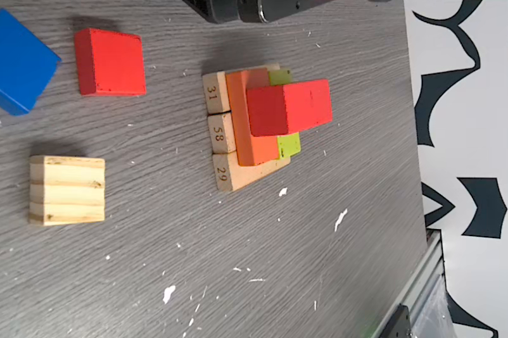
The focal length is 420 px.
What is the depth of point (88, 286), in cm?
21.6
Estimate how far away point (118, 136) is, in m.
0.231
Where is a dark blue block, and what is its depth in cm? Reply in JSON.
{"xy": [4, 63], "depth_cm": 17.3}
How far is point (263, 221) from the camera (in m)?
0.336
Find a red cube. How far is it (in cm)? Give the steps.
Location: (106, 52)
Edge pixels: (76, 63), (142, 61)
Apparent size = sqrt((142 - 76)^2 + (63 - 61)^2) = 66 px
True size: about 3.2 cm
Depth = focal length * true size / apparent size = 420 * 3.2 / 66 = 20.4 cm
